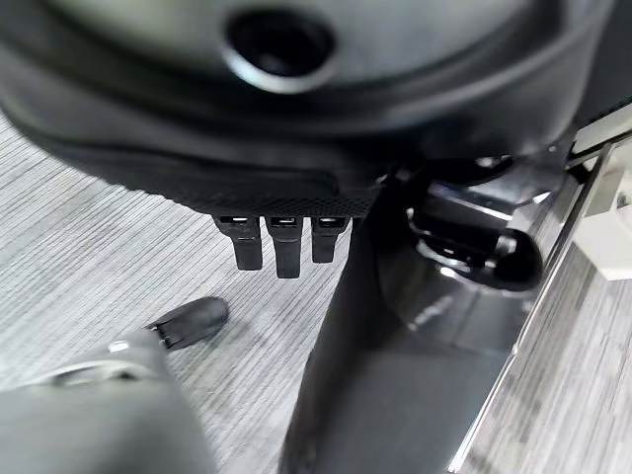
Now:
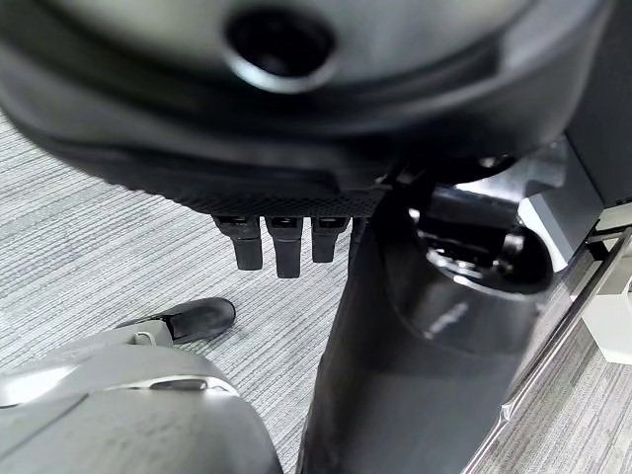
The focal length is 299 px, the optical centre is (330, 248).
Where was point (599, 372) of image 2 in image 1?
[602, 292]
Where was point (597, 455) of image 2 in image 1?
[614, 371]
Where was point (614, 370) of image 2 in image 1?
[617, 287]
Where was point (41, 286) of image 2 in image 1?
[28, 322]
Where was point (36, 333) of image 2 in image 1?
[34, 369]
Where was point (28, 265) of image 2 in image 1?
[9, 303]
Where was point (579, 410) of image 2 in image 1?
[588, 331]
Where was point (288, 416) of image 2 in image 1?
hidden
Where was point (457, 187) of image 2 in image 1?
moved
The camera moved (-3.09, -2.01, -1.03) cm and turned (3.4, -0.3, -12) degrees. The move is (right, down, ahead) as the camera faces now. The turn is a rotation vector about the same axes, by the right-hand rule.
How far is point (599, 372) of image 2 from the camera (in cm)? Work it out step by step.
In image 1: (602, 292)
Lens distortion: small
Without the rotation = (602, 292) rotated by (-3.4, 0.3, 12) degrees = (592, 368)
Parallax in x = 592 − 599 = -7 px, too small to triangulate
Depth ≈ 86.5 cm
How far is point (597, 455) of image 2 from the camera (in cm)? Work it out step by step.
In image 1: (614, 371)
Lens distortion: small
Without the rotation = (614, 371) rotated by (-3.4, 0.3, 12) degrees = (591, 452)
Parallax in x = 591 − 597 = -6 px, too small to triangulate
Depth ≈ 80.0 cm
